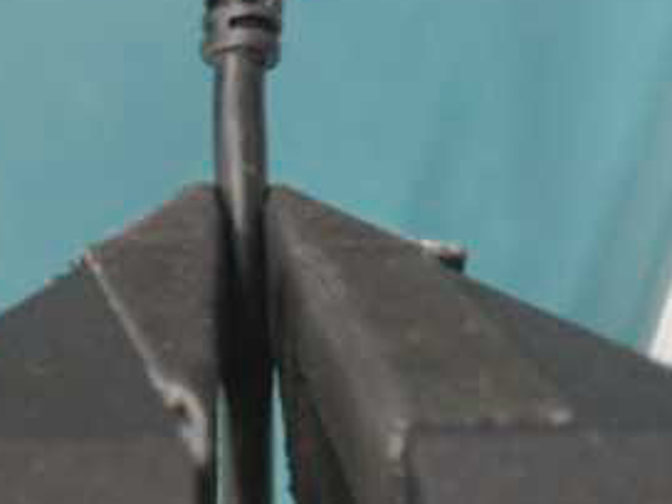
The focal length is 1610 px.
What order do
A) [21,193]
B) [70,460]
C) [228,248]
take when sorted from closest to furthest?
1. [70,460]
2. [228,248]
3. [21,193]

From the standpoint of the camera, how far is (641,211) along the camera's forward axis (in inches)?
9.79

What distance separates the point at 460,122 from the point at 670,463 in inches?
6.31

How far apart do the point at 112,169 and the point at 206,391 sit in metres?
0.14

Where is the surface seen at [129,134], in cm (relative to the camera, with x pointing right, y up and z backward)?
(-3.0, 1.7, -23.7)

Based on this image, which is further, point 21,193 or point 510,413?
point 21,193

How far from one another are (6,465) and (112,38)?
0.526 feet

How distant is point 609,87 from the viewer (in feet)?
0.83

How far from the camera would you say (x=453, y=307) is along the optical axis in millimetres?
114

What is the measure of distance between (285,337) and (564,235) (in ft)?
0.40

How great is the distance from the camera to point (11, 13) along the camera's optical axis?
0.774 ft

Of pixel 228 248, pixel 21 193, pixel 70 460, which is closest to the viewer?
pixel 70 460

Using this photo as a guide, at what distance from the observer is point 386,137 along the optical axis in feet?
0.80

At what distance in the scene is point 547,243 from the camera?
0.804 ft

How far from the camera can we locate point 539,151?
248mm

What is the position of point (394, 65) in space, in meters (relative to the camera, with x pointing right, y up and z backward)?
(0.009, 0.028, -0.246)

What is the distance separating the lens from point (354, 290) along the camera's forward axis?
12.0cm

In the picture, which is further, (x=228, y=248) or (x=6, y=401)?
(x=228, y=248)

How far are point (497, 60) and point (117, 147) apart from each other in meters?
0.06

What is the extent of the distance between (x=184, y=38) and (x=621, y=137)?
0.07 metres

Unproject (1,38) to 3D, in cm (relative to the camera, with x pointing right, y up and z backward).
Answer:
(-5.0, 3.2, -23.5)

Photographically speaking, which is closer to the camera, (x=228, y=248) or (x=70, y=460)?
(x=70, y=460)

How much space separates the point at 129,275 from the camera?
0.398 feet
